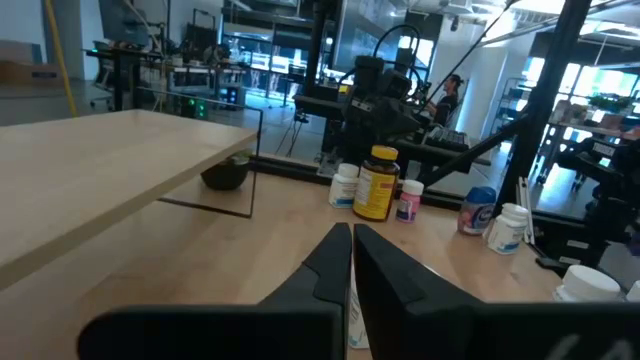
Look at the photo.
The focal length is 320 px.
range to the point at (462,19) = 4.154 m.
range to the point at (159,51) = 4.146 m.
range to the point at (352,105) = 0.564 m.
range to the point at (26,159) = 0.254 m.
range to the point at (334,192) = 0.646 m.
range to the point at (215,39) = 4.257 m.
